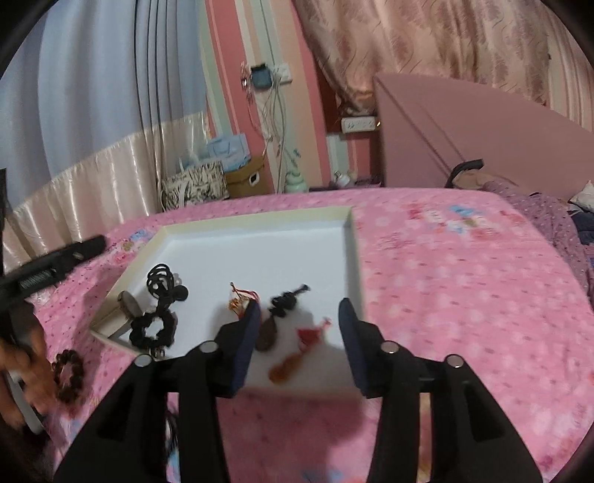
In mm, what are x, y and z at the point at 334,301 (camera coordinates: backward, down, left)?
(-225, 57, -37)

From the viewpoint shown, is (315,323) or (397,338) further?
(315,323)

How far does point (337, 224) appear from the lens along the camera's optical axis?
32.2 cm

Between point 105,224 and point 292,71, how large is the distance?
3.012 feet

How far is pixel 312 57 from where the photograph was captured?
0.72 metres

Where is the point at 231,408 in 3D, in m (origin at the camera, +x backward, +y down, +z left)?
(-0.146, 0.134, 0.054)

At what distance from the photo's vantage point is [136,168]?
53.8 centimetres

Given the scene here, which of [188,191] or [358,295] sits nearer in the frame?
[358,295]

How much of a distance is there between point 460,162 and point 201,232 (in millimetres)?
988

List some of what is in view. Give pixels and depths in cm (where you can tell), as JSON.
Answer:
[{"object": "scrunchie", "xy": [154, 328], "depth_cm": 22.1}, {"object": "red tassel", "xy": [287, 367], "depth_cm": 17.1}, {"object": "dark pendant", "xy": [268, 332], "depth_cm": 19.9}, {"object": "pink bedspread", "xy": [463, 297], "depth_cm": 18.1}, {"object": "brown bead bracelet", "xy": [68, 373]}, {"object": "small red-gold charm", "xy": [239, 299], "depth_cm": 24.4}]

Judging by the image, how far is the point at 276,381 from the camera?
163mm

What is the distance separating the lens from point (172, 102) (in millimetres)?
703

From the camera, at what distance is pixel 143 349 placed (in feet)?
0.62

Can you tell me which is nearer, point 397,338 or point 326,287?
point 397,338

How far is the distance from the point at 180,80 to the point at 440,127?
3.738 feet

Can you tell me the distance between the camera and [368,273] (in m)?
0.24

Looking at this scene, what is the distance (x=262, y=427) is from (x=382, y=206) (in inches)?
13.07

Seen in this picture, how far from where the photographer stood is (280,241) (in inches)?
12.70
